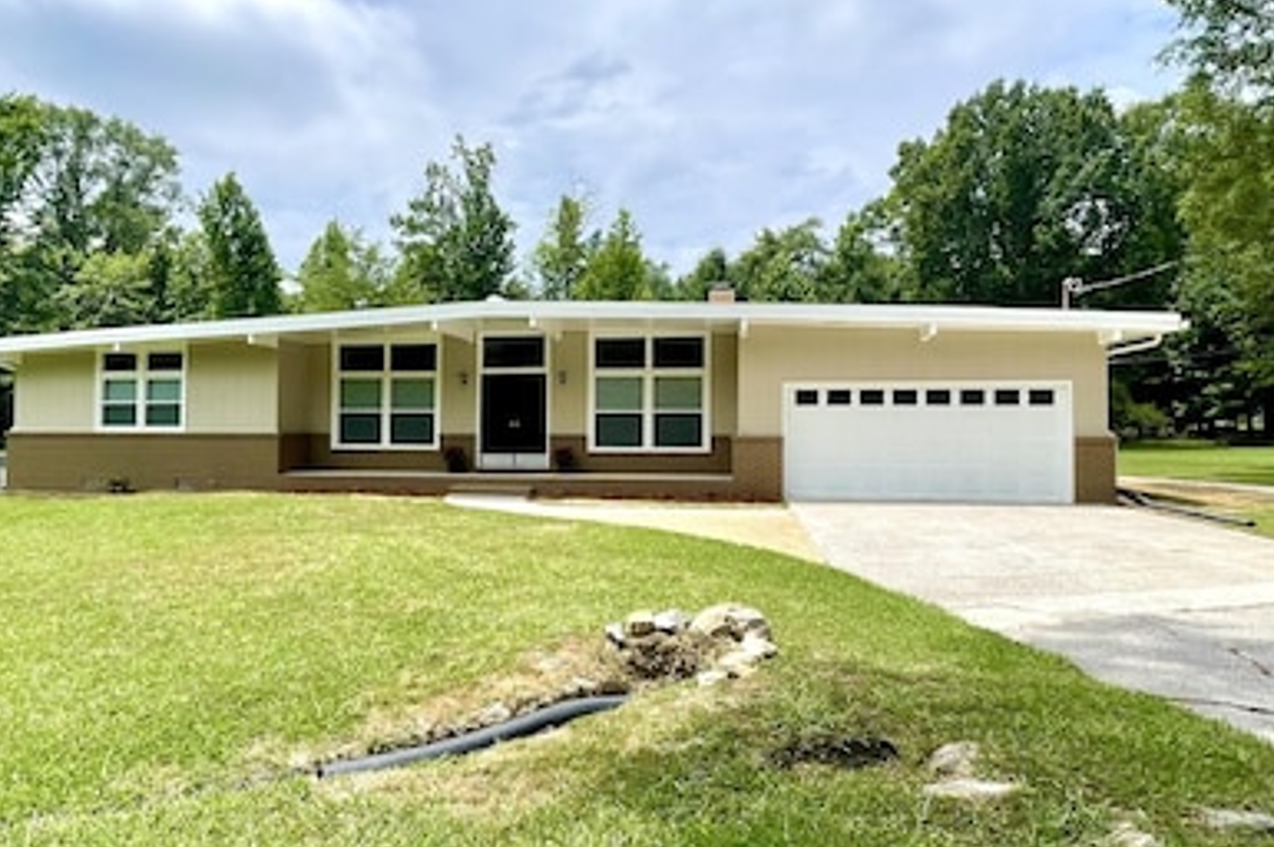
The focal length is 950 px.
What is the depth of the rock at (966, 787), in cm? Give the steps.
Endpoints: (925, 784), (1019, 791)
Actual size ≈ 30.0 cm
Apparent size = sqrt((1019 - 925)^2 + (791 - 784)^2) = 94 px
Depth = focal length * actual size / apparent size = 950 * 30.0 / 94 = 303.2 cm
